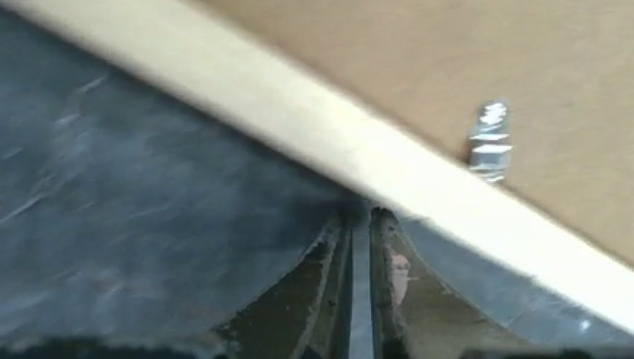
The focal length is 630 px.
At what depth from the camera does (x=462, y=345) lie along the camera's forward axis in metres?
0.07

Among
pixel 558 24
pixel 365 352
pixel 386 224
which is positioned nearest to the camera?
pixel 386 224

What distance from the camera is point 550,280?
7.03 inches

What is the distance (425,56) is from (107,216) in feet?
0.26

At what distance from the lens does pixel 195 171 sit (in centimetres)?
13.8

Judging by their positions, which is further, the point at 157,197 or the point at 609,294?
the point at 609,294

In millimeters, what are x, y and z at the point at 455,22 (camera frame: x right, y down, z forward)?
(32, -36, 140)

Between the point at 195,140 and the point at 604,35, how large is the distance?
10.4 centimetres

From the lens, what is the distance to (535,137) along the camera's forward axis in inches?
6.30

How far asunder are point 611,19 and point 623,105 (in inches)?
0.99

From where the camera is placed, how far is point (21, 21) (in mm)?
119

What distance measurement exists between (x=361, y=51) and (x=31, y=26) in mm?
65

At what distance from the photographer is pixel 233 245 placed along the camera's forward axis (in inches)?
5.78

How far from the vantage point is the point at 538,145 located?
0.16m

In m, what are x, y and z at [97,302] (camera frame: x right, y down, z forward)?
(-0.047, 0.027, 0.142)

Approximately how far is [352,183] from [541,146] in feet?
0.17

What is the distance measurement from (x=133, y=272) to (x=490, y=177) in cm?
8.9

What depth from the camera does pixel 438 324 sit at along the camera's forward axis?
0.263 feet

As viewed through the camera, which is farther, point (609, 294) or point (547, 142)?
point (609, 294)

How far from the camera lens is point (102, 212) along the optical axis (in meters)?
0.14

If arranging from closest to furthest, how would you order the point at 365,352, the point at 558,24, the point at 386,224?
the point at 386,224
the point at 558,24
the point at 365,352

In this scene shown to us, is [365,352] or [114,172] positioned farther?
[365,352]

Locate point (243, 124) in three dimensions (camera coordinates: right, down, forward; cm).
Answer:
(-1.5, -1.2, 13.5)
